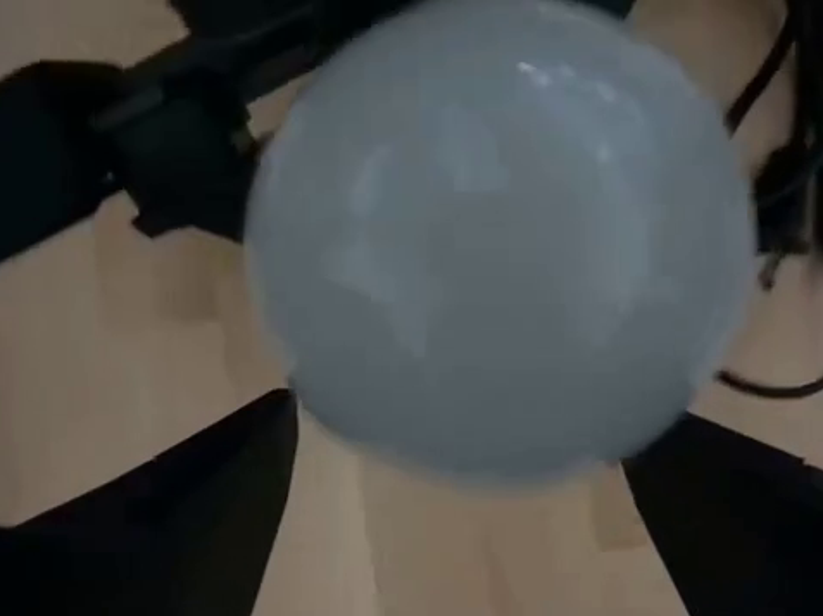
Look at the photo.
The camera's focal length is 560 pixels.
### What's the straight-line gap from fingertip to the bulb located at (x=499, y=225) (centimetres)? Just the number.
4.8

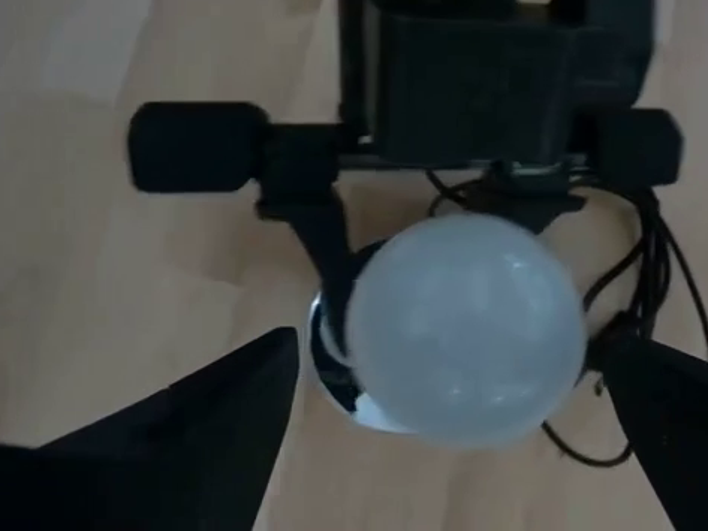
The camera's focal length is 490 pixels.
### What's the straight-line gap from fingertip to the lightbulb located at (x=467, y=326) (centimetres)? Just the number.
0.7

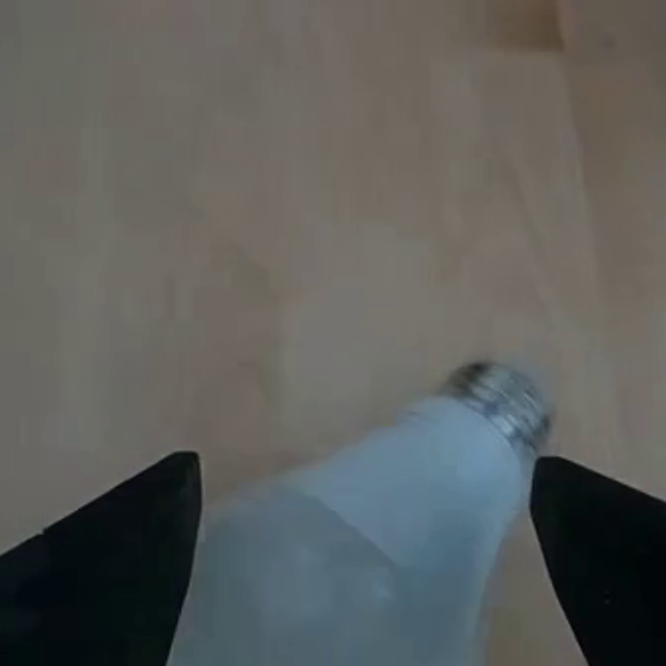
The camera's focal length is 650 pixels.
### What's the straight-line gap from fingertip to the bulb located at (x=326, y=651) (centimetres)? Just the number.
4.6

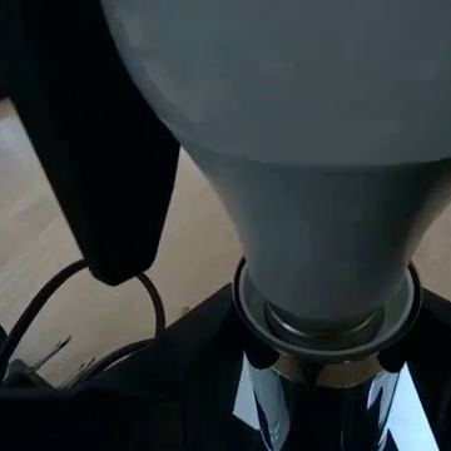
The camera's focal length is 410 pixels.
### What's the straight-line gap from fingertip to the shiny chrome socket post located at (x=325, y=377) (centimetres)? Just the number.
2.9

